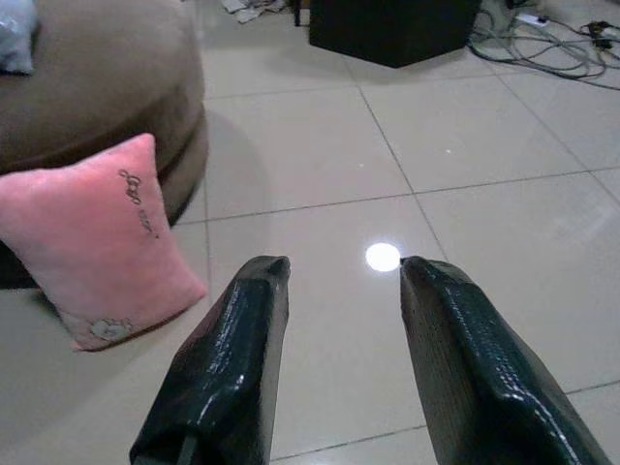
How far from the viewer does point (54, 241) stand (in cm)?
61.8

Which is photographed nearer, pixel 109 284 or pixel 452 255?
pixel 109 284

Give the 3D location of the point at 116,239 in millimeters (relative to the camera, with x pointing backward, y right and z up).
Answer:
(-658, -326, -12)

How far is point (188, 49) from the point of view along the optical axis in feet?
2.932

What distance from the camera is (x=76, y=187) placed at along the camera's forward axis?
0.604m

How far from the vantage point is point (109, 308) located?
718 mm

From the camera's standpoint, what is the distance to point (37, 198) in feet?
1.927

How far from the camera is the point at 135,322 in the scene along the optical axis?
76.8cm

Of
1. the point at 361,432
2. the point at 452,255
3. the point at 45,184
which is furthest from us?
the point at 452,255

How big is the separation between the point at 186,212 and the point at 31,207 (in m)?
0.444

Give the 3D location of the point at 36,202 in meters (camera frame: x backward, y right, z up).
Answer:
(-0.588, -0.412, 0.044)

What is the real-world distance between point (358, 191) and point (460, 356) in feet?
3.444

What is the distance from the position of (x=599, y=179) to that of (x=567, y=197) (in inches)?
5.92

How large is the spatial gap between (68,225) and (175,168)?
1.097 feet

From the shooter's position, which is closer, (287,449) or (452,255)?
(287,449)

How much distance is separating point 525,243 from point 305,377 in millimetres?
646

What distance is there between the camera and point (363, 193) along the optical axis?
1.093 meters

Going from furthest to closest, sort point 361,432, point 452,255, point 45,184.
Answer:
point 452,255
point 361,432
point 45,184

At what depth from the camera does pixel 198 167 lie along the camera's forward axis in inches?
40.35

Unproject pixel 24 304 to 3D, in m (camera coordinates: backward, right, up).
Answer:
(-0.847, -0.618, -0.155)

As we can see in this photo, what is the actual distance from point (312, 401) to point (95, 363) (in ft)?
1.415

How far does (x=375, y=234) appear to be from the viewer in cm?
99.9

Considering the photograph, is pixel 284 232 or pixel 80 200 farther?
pixel 284 232
